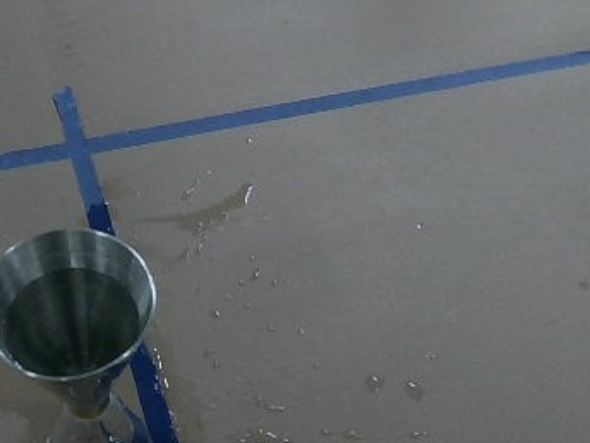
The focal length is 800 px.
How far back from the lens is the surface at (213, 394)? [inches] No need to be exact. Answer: Looks like 13 in.
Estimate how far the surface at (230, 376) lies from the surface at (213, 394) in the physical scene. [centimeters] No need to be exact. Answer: Roughly 1 cm in a straight line.
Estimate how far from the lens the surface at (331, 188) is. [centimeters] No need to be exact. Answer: I'd say 40 cm.
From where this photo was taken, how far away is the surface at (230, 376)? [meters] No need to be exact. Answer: 0.33 m, roughly.
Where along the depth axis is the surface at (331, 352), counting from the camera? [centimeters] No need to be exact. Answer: The camera is 35 cm from the surface at (331, 352).
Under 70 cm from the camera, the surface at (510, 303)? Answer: Yes
